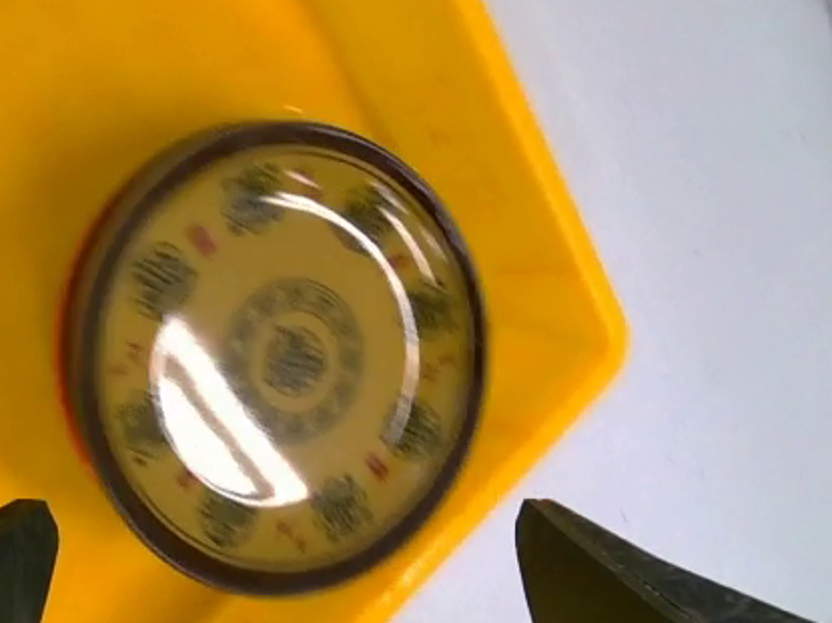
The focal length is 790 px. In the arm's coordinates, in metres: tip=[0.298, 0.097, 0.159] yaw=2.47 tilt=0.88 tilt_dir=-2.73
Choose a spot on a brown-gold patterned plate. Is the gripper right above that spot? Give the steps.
Brown-gold patterned plate: pixel (273, 353)
Where the gripper would land: (131, 445)
Error right in the picture ≈ 0.050 m
Error up in the picture ≈ 0.026 m
Picture right, in the arm's axes = (cos(yaw), sin(yaw)) = (cos(2.47), sin(2.47)) = (-0.783, 0.622)
Picture up, in the arm's axes = (-sin(yaw), cos(yaw)) = (-0.622, -0.783)
Move = error right · picture right + error up · picture up = 0.050 · (-0.783, 0.622) + 0.026 · (-0.622, -0.783) = (-0.055, 0.011) m
Goal = tip + move = (0.298, 0.097) + (-0.055, 0.011) = (0.243, 0.108) m
Distance to move = √((-0.055)² + 0.011²) = 0.056 m
Lined up (within 0.02 m)? 0.056 ≥ 0.02, so no
